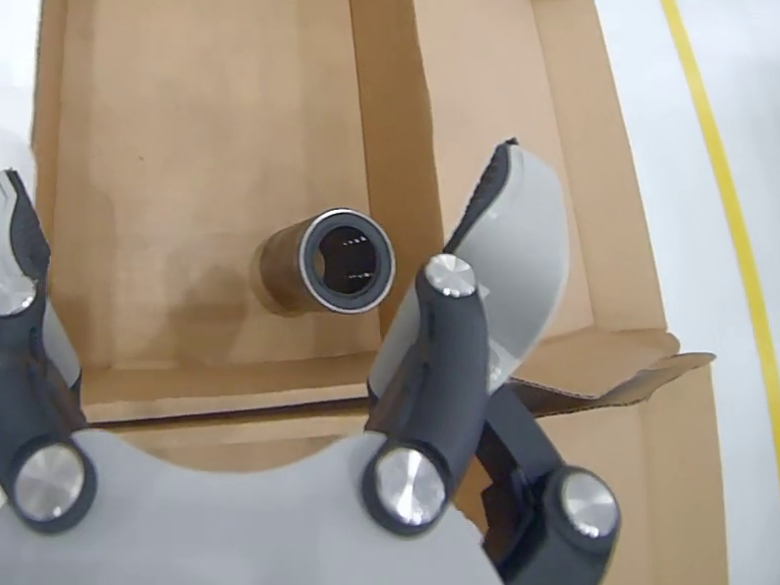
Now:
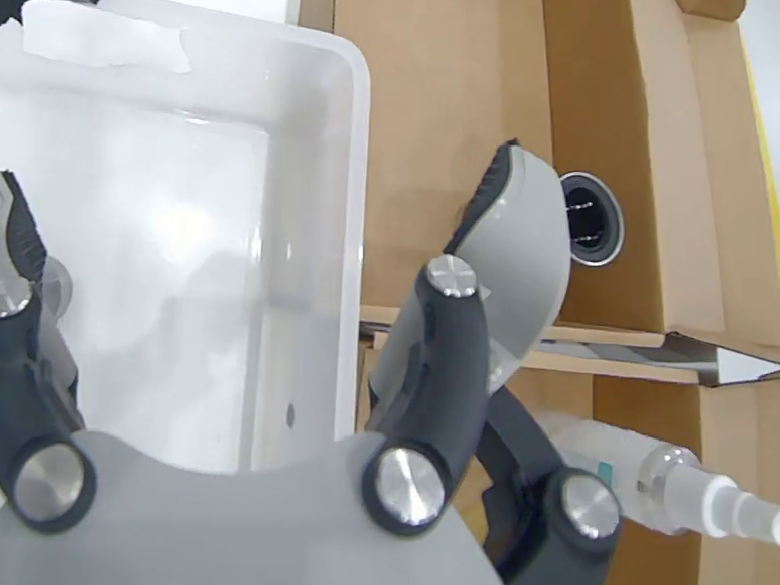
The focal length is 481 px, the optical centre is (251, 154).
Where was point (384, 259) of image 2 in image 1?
[167, 322]
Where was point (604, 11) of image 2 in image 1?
[395, 12]
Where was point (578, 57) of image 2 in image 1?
[380, 64]
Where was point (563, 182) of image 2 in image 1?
[319, 223]
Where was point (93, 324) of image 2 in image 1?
out of view
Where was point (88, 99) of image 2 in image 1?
out of view
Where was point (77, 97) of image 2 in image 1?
out of view
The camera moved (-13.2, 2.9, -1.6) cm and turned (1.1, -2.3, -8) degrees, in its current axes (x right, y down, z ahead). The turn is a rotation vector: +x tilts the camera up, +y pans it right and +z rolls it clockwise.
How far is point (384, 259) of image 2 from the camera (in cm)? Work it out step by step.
In image 1: (167, 322)
Lens distortion: small
With the camera's turn undone = (167, 322) rotated by (-1.1, 2.3, 8) degrees = (163, 319)
Shift in x = 163 - 384 = -221 px
Pixels from centre = 163 - 251 = -88 px
Depth = (focal length · move right - pixels from centre · move ahead) / shift = (481 · (-13.2) - (-88) · (-1.6)) / (-221) = (-6349.2 - 140.8) / (-221) = -6490 / (-221) = 29.4 cm
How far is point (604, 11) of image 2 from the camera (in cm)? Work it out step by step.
In image 1: (395, 12)
Lens distortion: too large to triangulate
Depth by eye ≈ 32.4 cm
